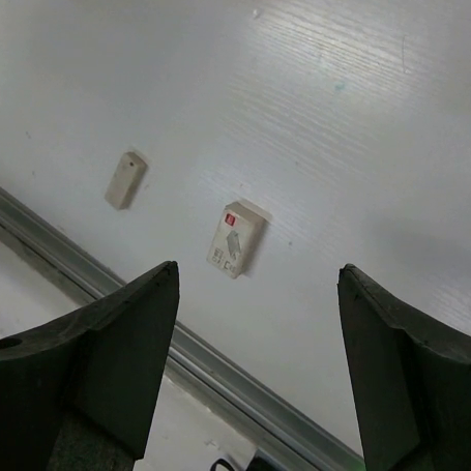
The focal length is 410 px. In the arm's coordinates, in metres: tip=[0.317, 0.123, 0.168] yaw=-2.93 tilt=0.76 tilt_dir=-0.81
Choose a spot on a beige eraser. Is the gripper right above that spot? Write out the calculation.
Beige eraser: pixel (131, 168)
Spot straight below the gripper: (363, 199)
Error right in the picture ≈ -0.203 m
Error up in the picture ≈ 0.012 m
Picture right, in the arm's axes = (cos(yaw), sin(yaw)) = (cos(-2.93), sin(-2.93)) = (-0.978, -0.210)
Picture up, in the arm's axes = (-sin(yaw), cos(yaw)) = (0.210, -0.978)
Move = error right * picture right + error up * picture up = -0.203 * (-0.978, -0.210) + 0.012 * (0.210, -0.978) = (0.201, 0.031) m
Target = tip + move = (0.317, 0.123) + (0.201, 0.031) = (0.518, 0.154) m
Distance to move = sqrt(0.201^2 + 0.031^2) = 0.203 m
Lined up (within 0.02 m)? 0.203 >= 0.02, so no
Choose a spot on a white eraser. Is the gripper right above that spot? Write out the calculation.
White eraser: pixel (241, 225)
Spot straight below the gripper: (363, 199)
Error right in the picture ≈ -0.090 m
Error up in the picture ≈ -0.026 m
Picture right, in the arm's axes = (cos(yaw), sin(yaw)) = (cos(-2.93), sin(-2.93)) = (-0.978, -0.210)
Picture up, in the arm's axes = (-sin(yaw), cos(yaw)) = (0.210, -0.978)
Move = error right * picture right + error up * picture up = -0.090 * (-0.978, -0.210) + (-0.026) * (0.210, -0.978) = (0.083, 0.044) m
Target = tip + move = (0.317, 0.123) + (0.083, 0.044) = (0.400, 0.167) m
Distance to move = sqrt(0.083^2 + 0.044^2) = 0.094 m
Lined up (within 0.02 m)? 0.094 >= 0.02, so no
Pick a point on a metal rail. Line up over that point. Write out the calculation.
Metal rail: pixel (292, 442)
Spot straight below the gripper: (363, 199)
Error right in the picture ≈ -0.054 m
Error up in the picture ≈ -0.233 m
Picture right, in the arm's axes = (cos(yaw), sin(yaw)) = (cos(-2.93), sin(-2.93)) = (-0.978, -0.210)
Picture up, in the arm's axes = (-sin(yaw), cos(yaw)) = (0.210, -0.978)
Move = error right * picture right + error up * picture up = -0.054 * (-0.978, -0.210) + (-0.233) * (0.210, -0.978) = (0.004, 0.239) m
Target = tip + move = (0.317, 0.123) + (0.004, 0.239) = (0.321, 0.362) m
Distance to move = sqrt(0.004^2 + 0.239^2) = 0.239 m
Lined up before the move (within 0.02 m)? 0.239 >= 0.02, so no
